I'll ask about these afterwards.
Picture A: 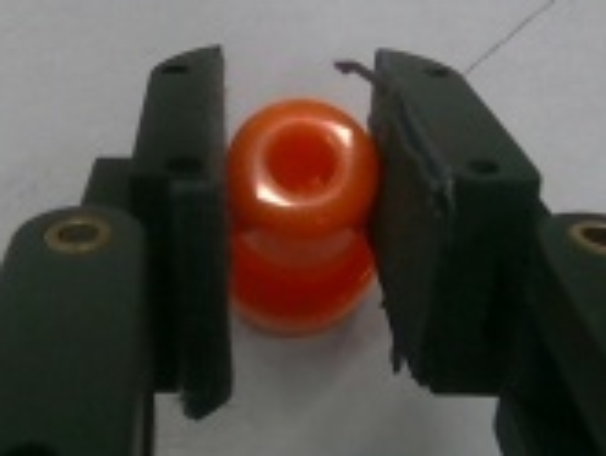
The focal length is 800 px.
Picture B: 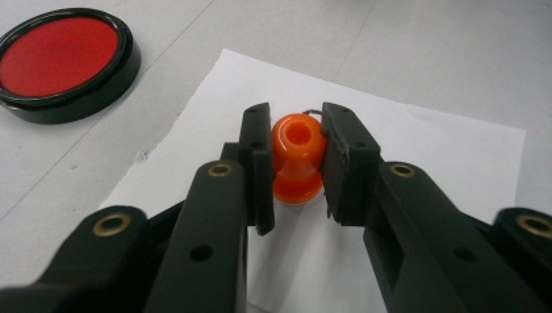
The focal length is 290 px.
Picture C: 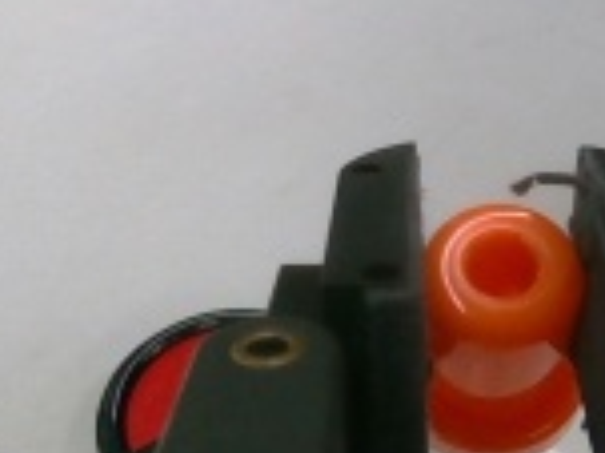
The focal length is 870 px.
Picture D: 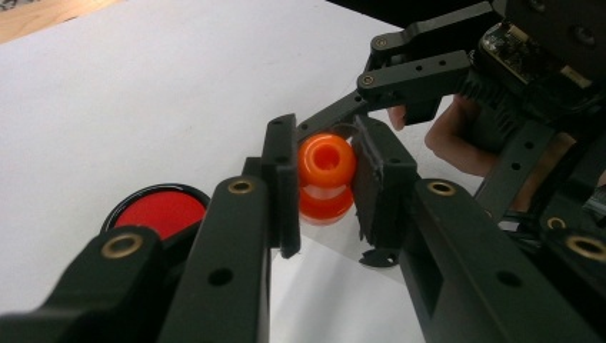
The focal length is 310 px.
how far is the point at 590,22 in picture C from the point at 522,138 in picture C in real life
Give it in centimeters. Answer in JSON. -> {"answer_cm": 10.3}
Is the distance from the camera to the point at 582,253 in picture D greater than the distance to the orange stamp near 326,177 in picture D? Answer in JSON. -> {"answer": false}
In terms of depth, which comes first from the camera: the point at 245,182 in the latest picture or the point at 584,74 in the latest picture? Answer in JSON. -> {"answer": "point at 245,182 in the latest picture"}
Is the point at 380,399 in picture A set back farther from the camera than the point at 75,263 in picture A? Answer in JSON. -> {"answer": true}
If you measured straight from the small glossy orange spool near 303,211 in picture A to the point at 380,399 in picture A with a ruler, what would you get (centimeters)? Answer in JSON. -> {"answer_cm": 3.3}
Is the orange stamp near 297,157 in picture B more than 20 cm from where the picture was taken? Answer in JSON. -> {"answer": false}
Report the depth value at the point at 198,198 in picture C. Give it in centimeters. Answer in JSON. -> {"answer_cm": 29.8}
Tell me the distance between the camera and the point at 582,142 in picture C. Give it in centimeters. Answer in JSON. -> {"answer_cm": 32.9}
